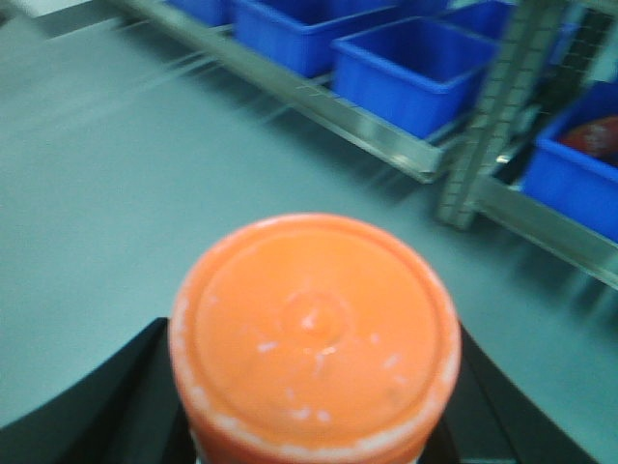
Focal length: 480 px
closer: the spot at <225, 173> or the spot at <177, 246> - The spot at <177, 246>.
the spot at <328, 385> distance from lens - 0.08 metres.
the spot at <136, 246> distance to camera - 1.41 metres.
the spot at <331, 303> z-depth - 0.09 metres.
